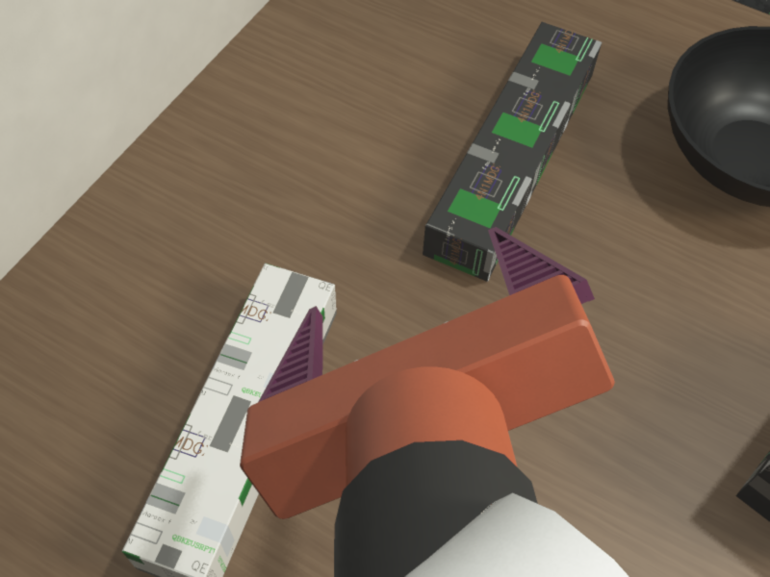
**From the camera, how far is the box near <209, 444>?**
roughly 50.3 centimeters

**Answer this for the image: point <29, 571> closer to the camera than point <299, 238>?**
yes

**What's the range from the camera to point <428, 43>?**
roughly 71.4 centimeters

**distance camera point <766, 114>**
roughly 67.5 centimeters

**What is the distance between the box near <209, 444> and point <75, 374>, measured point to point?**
roughly 11.6 centimeters

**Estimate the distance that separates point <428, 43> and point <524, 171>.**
roughly 16.6 centimeters

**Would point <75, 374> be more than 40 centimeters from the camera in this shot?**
yes

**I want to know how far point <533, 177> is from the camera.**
roughly 61.0 centimeters

